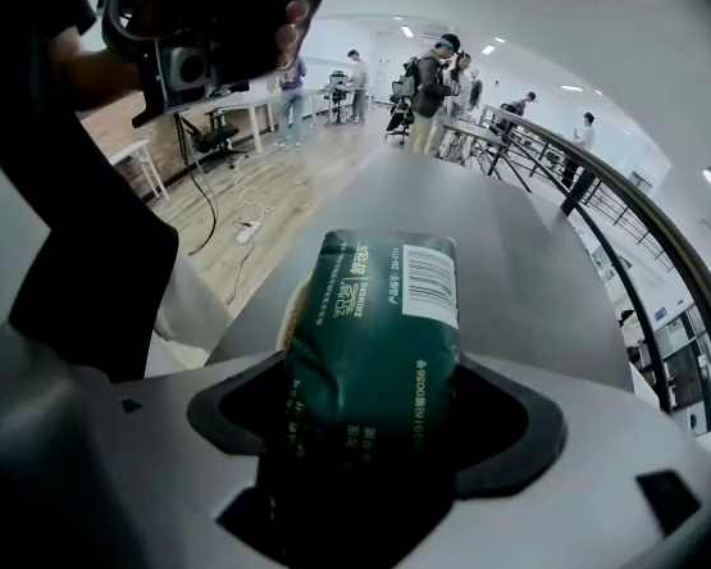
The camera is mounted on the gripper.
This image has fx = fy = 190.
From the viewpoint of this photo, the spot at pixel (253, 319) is 26.2 cm away.
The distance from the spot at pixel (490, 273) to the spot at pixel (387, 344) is 34.6 cm.
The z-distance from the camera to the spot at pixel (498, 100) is 282.6 cm.
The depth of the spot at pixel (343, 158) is 235.0 cm.
